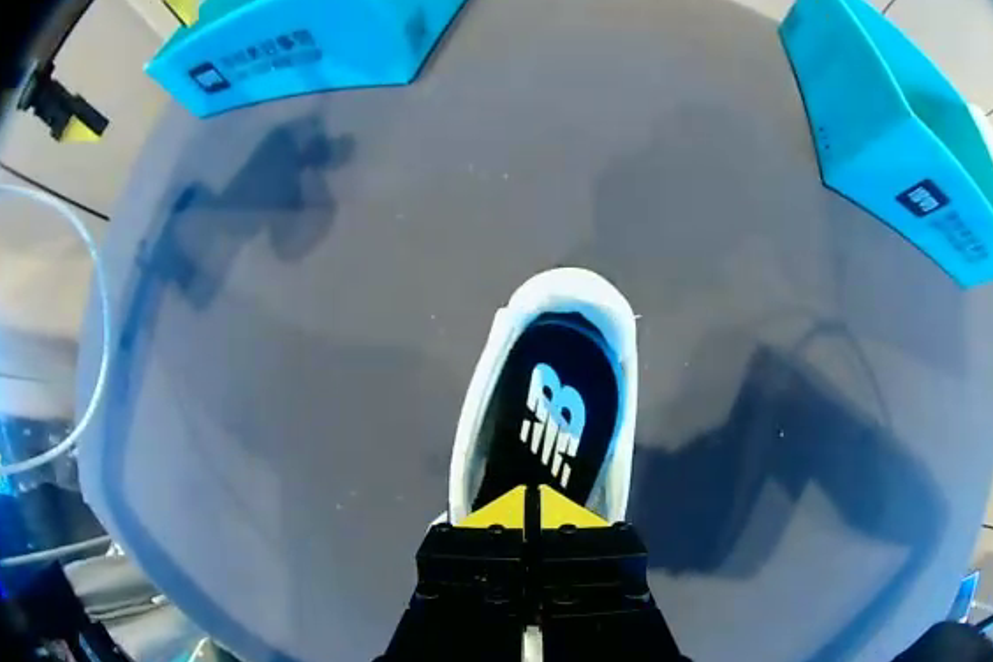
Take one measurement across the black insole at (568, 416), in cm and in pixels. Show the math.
Real size ≈ 5.2 cm
Edges: (491, 406), (615, 423)
Size in the image = √((615 - 491)² + (423 - 406)²) = 125 px
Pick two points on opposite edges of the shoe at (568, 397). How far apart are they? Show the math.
Real size ≈ 6.9 cm
Edges: (467, 393), (636, 401)
Size in the image = √((636 - 467)² + (401 - 393)²) = 169 px
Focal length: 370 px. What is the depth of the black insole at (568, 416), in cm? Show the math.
Depth = focal length × real size / size in the image = 370 × 5.2 / 125 = 15.4 cm
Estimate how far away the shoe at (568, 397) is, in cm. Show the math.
Depth = focal length × real size / size in the image = 370 × 6.9 / 169 = 15.1 cm
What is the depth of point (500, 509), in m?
0.094
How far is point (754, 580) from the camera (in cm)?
22.5
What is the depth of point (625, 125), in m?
0.258
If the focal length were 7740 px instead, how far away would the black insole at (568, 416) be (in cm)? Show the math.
Depth = focal length × real size / size in the image = 7740 × 5.2 / 125 = 322.0 cm
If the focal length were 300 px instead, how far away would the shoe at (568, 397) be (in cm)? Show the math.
Depth = focal length × real size / size in the image = 300 × 6.9 / 169 = 12.2 cm
